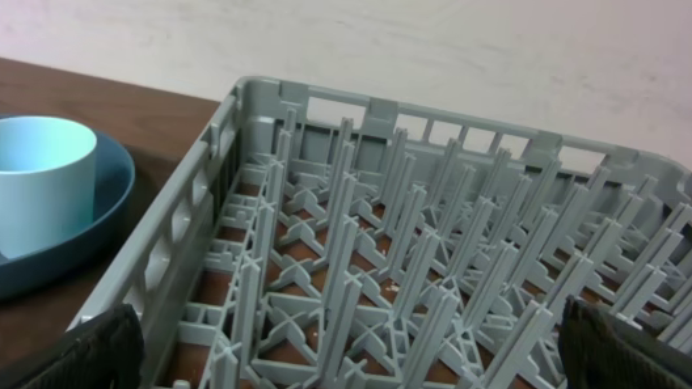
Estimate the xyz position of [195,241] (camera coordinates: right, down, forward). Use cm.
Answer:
(-10.4, 3.2, 29.3)

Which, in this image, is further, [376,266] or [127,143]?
[127,143]

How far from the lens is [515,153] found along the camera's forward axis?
512 millimetres

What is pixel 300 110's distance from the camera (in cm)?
44.5

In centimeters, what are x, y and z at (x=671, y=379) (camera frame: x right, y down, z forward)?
(4.8, 2.7, 6.4)

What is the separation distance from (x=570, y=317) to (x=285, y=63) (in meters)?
0.545

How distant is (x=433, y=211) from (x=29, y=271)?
0.344 m

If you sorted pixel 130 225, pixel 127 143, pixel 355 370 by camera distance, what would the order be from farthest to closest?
pixel 127 143 → pixel 130 225 → pixel 355 370

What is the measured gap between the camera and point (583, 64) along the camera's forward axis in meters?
0.563

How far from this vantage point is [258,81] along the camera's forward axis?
426 millimetres

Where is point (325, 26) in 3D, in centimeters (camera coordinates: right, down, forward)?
(-2.7, -22.0, 55.1)

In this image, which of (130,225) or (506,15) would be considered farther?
(506,15)

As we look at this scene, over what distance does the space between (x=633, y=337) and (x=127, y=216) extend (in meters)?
0.371

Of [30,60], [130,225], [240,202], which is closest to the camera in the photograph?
[130,225]

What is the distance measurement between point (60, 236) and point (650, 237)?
57.4 cm

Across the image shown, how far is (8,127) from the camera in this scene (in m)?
0.284

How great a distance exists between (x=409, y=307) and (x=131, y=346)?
0.767 ft

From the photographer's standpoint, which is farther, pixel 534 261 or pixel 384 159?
pixel 384 159

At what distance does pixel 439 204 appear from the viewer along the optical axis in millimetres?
462

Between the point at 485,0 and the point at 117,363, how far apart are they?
0.567 m

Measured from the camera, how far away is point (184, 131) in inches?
20.13

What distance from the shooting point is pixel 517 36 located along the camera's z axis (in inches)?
21.60

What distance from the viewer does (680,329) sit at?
0.340 metres
